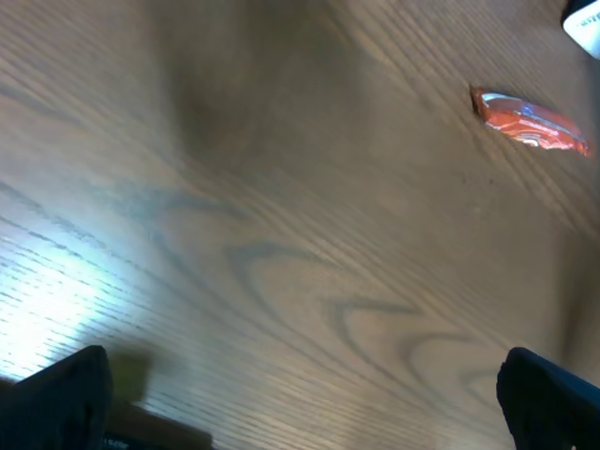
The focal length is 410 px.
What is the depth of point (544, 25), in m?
0.452
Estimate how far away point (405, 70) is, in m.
0.393
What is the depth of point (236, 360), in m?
0.363
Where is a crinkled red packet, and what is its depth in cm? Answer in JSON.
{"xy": [521, 119], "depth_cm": 42.6}
